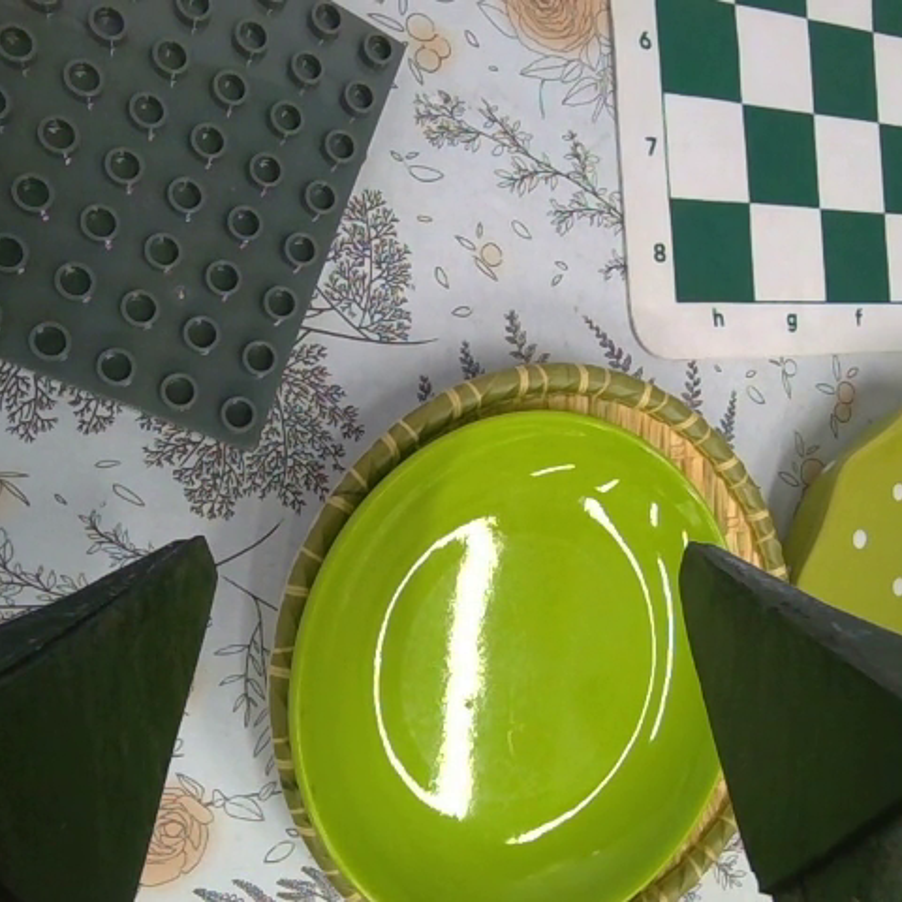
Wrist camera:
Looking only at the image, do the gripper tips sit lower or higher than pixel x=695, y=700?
In the image, the gripper tips appear higher than pixel x=695, y=700.
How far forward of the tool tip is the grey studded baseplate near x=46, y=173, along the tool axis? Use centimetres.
The grey studded baseplate near x=46, y=173 is 9.8 centimetres ahead.
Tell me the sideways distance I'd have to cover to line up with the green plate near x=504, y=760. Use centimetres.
Probably 1.8 centimetres right.
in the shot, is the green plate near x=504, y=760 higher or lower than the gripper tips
In the shot, the green plate near x=504, y=760 appears lower than the gripper tips.
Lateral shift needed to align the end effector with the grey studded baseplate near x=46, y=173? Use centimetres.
9.7 centimetres left.
